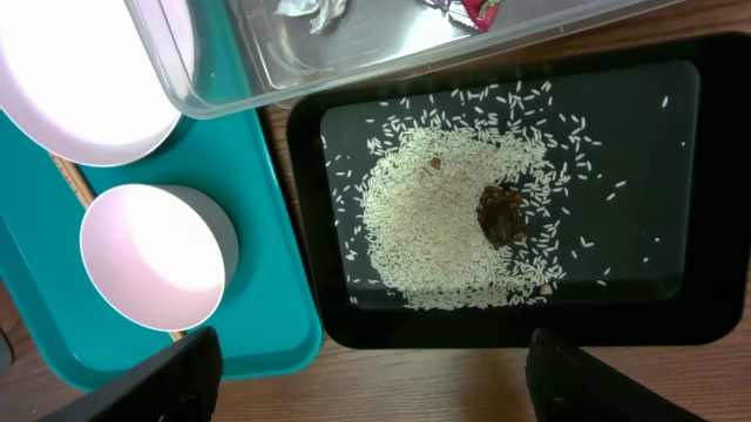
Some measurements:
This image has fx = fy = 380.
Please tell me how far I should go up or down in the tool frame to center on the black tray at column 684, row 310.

down: 0.103m

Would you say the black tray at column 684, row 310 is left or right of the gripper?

right

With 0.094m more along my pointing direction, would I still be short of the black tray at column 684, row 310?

yes

